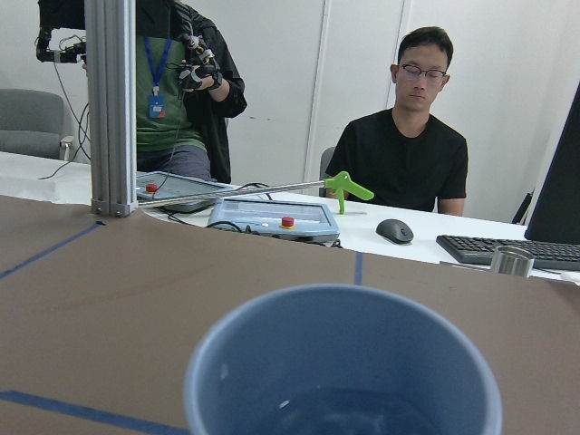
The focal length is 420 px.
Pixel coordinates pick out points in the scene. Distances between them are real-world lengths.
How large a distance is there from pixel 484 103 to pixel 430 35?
1182mm

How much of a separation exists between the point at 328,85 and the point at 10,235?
2.10 meters

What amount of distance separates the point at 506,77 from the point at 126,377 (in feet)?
8.25

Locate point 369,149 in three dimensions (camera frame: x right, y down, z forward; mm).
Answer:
(276, -234, 1479)

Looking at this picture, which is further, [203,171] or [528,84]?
[528,84]

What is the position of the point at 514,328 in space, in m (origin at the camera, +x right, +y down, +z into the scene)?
(0.255, 0.129, 0.479)

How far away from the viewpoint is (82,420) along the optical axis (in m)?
0.29

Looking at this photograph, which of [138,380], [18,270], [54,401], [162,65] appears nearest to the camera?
[54,401]

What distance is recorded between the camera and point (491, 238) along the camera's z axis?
107.0cm

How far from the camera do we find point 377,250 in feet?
3.14

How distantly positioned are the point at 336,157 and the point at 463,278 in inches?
39.55

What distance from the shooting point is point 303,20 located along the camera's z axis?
235.2cm

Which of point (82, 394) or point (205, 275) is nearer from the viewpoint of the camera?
point (82, 394)

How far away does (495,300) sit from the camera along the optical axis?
54.2 centimetres

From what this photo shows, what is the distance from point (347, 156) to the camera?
1.51m

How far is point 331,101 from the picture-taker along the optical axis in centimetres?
245.0

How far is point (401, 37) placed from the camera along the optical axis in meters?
2.30

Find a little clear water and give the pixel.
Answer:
(349, 410)
